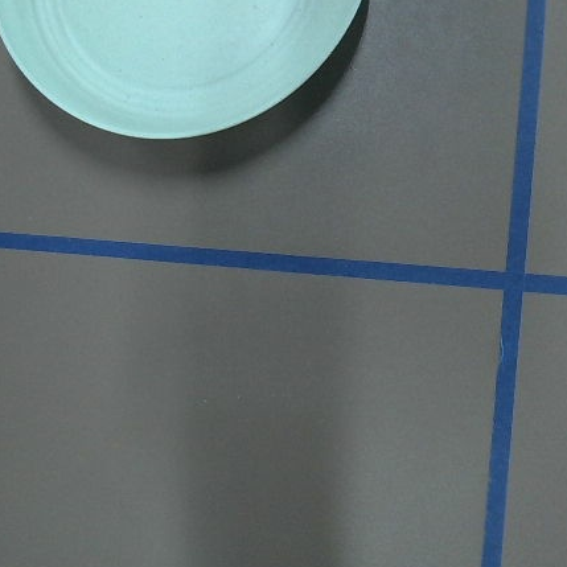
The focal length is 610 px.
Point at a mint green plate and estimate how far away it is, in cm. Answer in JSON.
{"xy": [147, 49], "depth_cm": 37.3}
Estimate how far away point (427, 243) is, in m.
0.351
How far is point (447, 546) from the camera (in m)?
0.344
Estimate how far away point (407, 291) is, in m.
0.352
